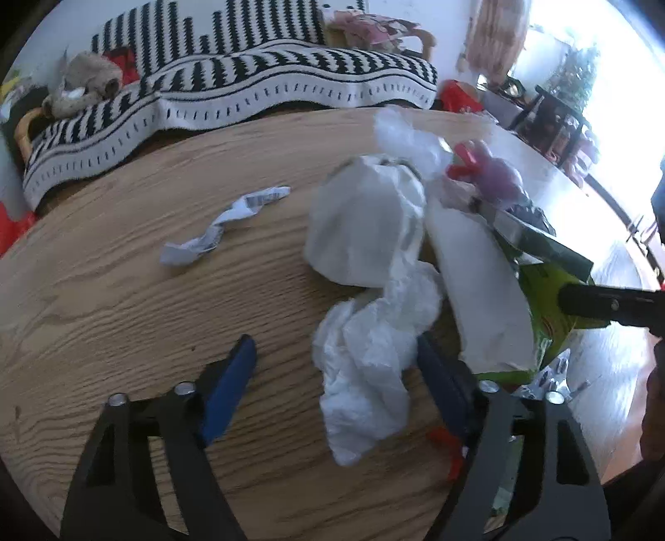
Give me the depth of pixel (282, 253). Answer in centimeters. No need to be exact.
Its depth is about 16 cm.

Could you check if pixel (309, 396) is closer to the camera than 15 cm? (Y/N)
Y.

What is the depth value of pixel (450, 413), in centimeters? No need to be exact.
7 cm.

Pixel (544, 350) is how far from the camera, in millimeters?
About 90 mm from the camera.

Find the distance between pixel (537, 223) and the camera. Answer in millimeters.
Somewhere near 158 mm.

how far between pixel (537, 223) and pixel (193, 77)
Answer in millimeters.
approx 856 mm

